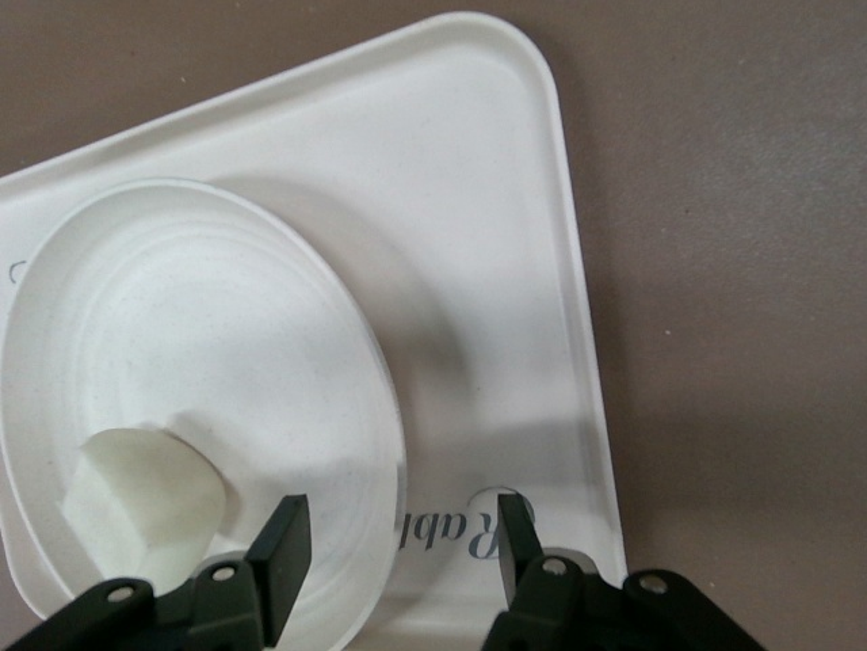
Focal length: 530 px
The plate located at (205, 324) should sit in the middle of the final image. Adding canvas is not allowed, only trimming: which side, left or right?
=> right
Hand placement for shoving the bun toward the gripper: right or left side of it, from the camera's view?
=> left
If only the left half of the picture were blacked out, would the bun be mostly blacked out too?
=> yes
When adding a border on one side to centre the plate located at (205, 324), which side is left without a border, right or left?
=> right
